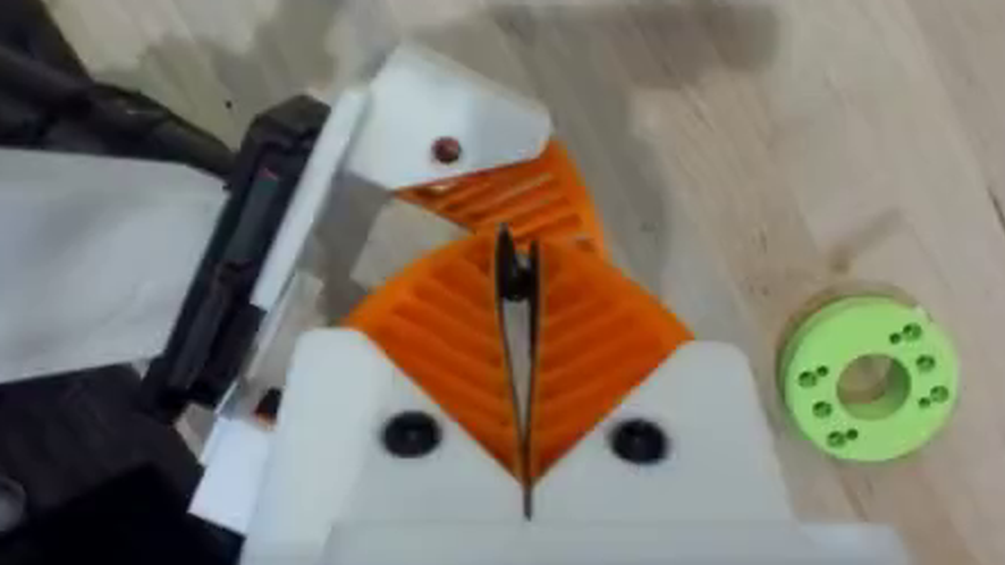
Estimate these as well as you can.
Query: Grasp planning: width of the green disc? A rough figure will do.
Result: ~0.09 m
